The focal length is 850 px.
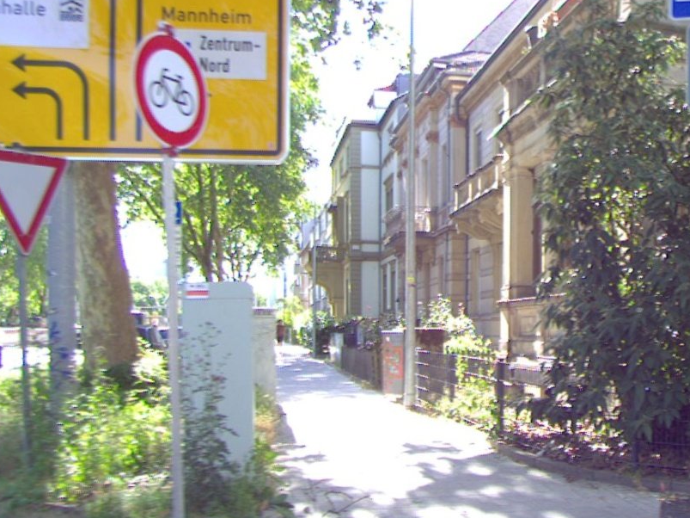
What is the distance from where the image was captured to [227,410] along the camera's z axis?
6.29 meters

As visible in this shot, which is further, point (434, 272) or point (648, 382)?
point (434, 272)

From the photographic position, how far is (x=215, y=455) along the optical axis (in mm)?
6090

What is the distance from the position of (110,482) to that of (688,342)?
15.0 ft

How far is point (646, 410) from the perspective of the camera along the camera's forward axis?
687 cm

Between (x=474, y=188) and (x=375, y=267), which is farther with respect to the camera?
(x=375, y=267)

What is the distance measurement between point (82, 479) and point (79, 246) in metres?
6.09

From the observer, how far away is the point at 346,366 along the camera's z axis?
83.2ft

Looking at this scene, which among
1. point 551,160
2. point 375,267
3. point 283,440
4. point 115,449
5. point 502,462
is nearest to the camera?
point 115,449

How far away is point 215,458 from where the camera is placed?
6131 millimetres

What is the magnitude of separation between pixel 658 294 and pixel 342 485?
3105mm

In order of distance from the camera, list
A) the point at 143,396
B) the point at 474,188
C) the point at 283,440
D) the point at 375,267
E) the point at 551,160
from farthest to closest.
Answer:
the point at 375,267
the point at 474,188
the point at 143,396
the point at 283,440
the point at 551,160

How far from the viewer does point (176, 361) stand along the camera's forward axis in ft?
18.3

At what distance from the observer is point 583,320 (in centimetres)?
737

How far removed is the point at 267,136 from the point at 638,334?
12.6 ft

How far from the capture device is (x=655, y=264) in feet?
25.7

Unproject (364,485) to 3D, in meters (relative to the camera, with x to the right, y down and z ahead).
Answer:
(0.17, 1.88, 7.27)

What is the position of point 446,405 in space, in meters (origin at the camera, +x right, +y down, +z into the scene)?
(1.42, 1.95, 11.61)

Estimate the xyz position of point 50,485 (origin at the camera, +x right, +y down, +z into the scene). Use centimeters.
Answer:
(-192, 145, 586)

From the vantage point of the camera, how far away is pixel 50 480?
5.91m

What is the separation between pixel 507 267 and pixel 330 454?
21.4 ft

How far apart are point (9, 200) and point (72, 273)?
5281mm

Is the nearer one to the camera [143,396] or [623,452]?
[623,452]
